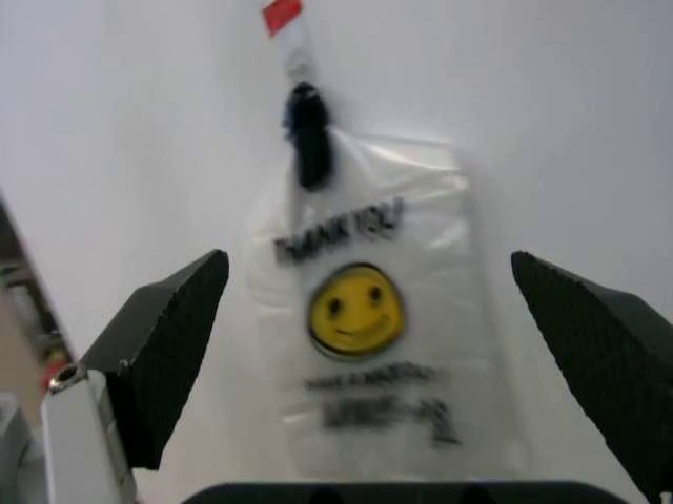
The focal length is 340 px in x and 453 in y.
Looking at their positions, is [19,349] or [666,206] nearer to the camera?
[666,206]

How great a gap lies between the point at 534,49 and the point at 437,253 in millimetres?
164

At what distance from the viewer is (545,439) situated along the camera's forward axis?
0.382m

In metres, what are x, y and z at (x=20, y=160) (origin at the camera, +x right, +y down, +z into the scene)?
(-0.657, -0.152, 0.712)

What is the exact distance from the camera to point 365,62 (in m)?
0.360

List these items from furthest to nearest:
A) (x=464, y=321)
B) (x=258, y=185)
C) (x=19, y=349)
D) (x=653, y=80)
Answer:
(x=19, y=349) > (x=258, y=185) > (x=464, y=321) > (x=653, y=80)

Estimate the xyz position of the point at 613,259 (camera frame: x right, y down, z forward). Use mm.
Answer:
(262, 3, 311)

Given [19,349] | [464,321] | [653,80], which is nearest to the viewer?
[653,80]

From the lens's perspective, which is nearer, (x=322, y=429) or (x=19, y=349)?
(x=322, y=429)

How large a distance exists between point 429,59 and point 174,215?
0.427 metres

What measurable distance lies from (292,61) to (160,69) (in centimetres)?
22.2

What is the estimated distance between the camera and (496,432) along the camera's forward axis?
0.395 meters

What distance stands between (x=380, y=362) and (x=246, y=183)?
0.833ft

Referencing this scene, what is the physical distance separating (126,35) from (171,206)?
0.640ft

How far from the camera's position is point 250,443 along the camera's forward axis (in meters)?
0.622

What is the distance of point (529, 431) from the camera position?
0.386m

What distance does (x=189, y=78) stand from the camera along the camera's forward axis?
46.5 centimetres

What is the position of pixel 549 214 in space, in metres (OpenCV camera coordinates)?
(0.209, -0.030, 0.323)

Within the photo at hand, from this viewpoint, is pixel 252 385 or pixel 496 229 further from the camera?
pixel 252 385

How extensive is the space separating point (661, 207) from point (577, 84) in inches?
4.19

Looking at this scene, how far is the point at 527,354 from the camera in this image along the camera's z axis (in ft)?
1.200

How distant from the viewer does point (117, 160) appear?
1.892ft

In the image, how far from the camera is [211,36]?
1.417ft
